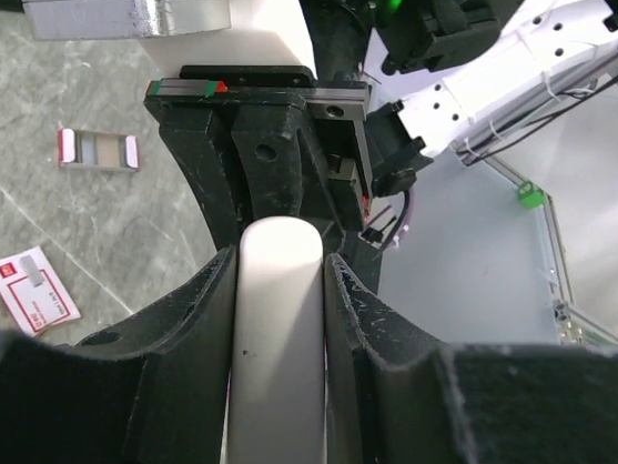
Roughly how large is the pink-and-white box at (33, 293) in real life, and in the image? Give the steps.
Actual span ≈ 6.1 cm
Opposite edges: (11, 256), (51, 324)
Span in pixels = sqrt((51 - 11)^2 + (324 - 256)^2) = 79 px
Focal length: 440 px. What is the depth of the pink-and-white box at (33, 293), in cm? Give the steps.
Depth = focal length * actual span / span in pixels = 440 * 6.1 / 79 = 34.0 cm
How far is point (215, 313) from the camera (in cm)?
10.7
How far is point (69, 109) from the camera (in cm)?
42.6
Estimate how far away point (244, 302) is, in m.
0.132
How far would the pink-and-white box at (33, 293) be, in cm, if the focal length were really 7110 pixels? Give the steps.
Depth = focal length * actual span / span in pixels = 7110 * 6.1 / 79 = 549.0 cm
